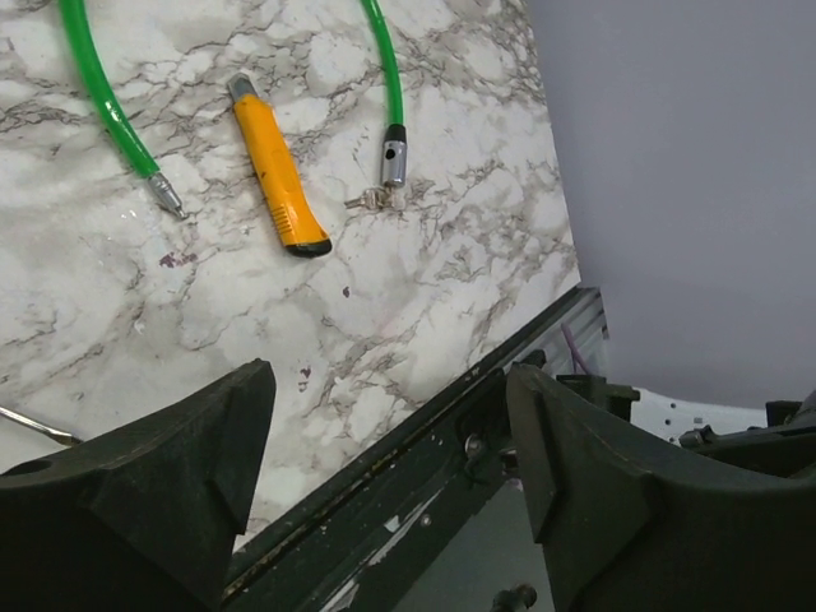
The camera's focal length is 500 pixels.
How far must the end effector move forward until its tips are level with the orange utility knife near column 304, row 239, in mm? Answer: about 205 millimeters
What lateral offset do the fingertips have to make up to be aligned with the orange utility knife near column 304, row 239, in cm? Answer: 7.5 centimeters to the left
